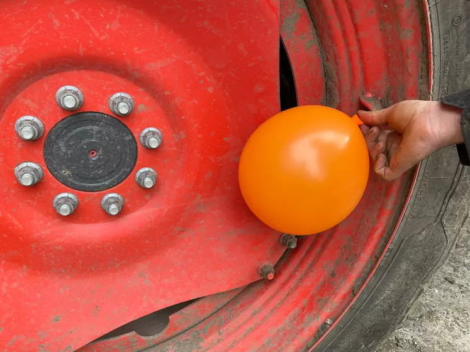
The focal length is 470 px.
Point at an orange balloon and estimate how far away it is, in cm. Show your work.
Position in the image: (304, 170)
Edge pixels: (255, 214), (357, 124)
Apparent size = sqrt((357 - 255)^2 + (214 - 124)^2) = 136 px
Physical size ≈ 20.3 cm
Distance from the camera = focal length * physical size / apparent size = 470 * 20.3 / 136 = 70.2 cm
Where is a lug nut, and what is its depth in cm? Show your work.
Position in the image: (29, 128)
Edge pixels: (14, 124), (43, 131)
Apparent size = sqrt((43 - 14)^2 + (131 - 124)^2) = 30 px
Physical size ≈ 4.8 cm
Distance from the camera = focal length * physical size / apparent size = 470 * 4.8 / 30 = 75.2 cm
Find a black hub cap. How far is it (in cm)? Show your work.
Position in the image: (90, 151)
Edge pixels: (44, 150), (136, 153)
Apparent size = sqrt((136 - 44)^2 + (153 - 150)^2) = 92 px
Physical size ≈ 15.6 cm
Distance from the camera = focal length * physical size / apparent size = 470 * 15.6 / 92 = 79.7 cm
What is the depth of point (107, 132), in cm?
80.1
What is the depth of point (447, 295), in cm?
112.0
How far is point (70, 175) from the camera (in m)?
0.802
